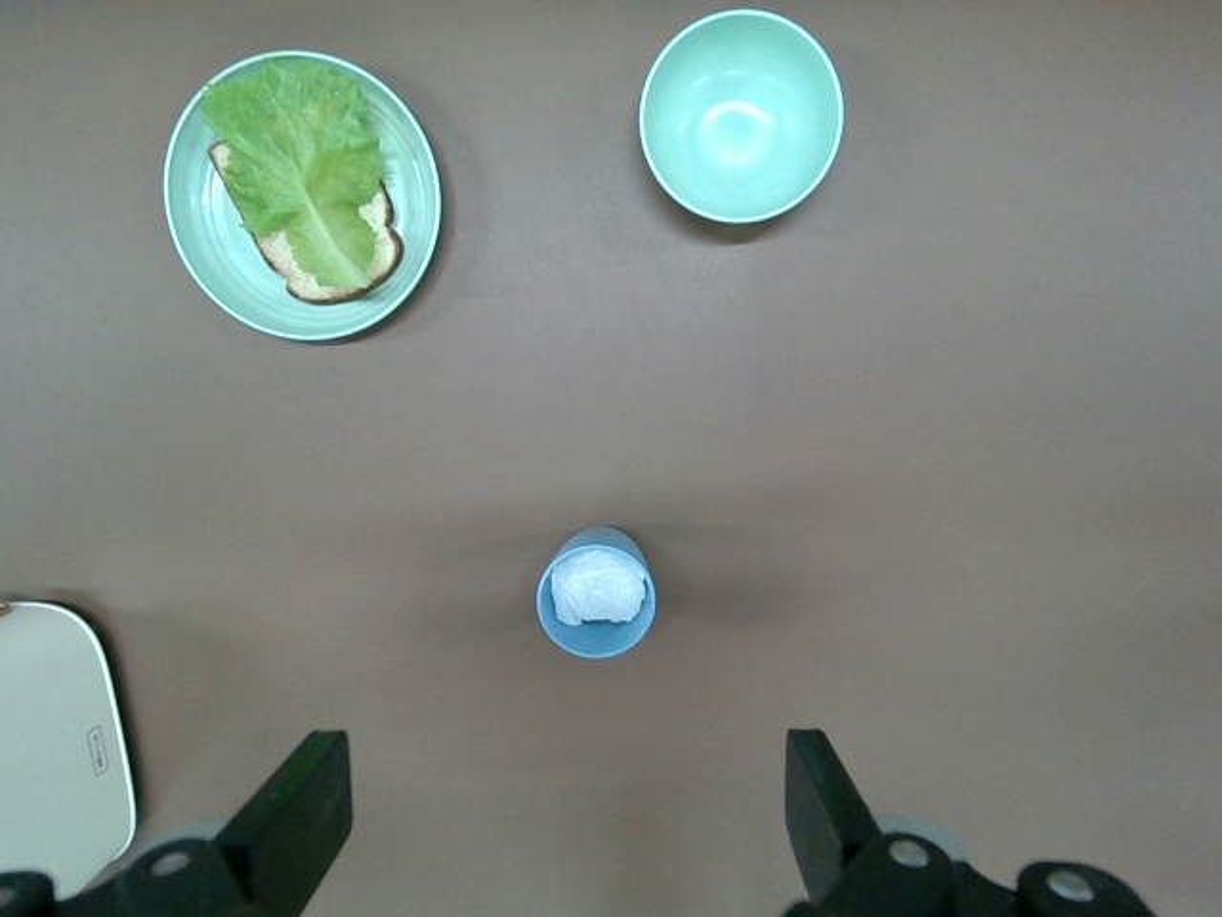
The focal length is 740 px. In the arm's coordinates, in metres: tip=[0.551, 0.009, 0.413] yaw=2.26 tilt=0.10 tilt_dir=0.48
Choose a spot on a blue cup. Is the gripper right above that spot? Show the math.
Blue cup: at (596, 639)
Going straight down, the gripper lands at: (614, 447)
Offset right in the picture ≈ -0.013 m
Offset up in the picture ≈ -0.123 m
Picture right, in the arm's axes = (cos(yaw), sin(yaw)) = (cos(2.26), sin(2.26)) = (-0.636, 0.772)
Picture up, in the arm's axes = (-sin(yaw), cos(yaw)) = (-0.772, -0.636)
Move = offset right × picture right + offset up × picture up = -0.013 × (-0.636, 0.772) + (-0.123) × (-0.772, -0.636) = (0.103, 0.068) m
Target = tip + move = (0.551, 0.009) + (0.103, 0.068) = (0.654, 0.077) m
Distance to move = √(0.103² + 0.068²) = 0.123 m
Lined up (within 0.02 m)? 0.123 ≥ 0.02, so no
